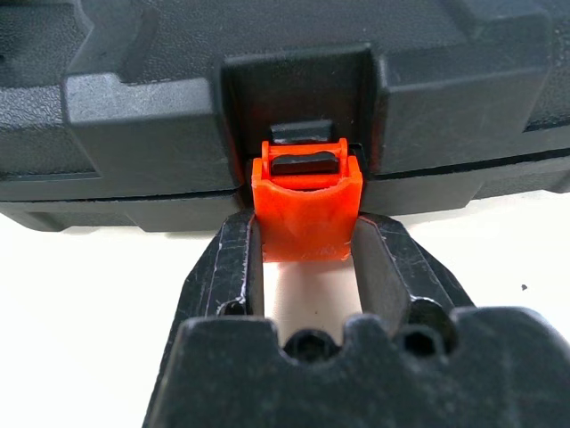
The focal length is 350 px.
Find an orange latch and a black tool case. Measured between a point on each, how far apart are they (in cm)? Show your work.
Orange latch: pixel (306, 209), depth: about 9.6 cm
Black tool case: pixel (179, 79), depth: about 8.3 cm
Offset across the image: about 4.3 cm
Depth offset = 9.6 - 8.3 = 1.3 cm
Total distance = sqrt(offset across the image^2 + depth offset^2) = sqrt(4.3^2 + 1.3^2) = 4.5 cm
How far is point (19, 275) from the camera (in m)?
0.128
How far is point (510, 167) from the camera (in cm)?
10.2
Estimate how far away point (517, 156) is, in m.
0.101
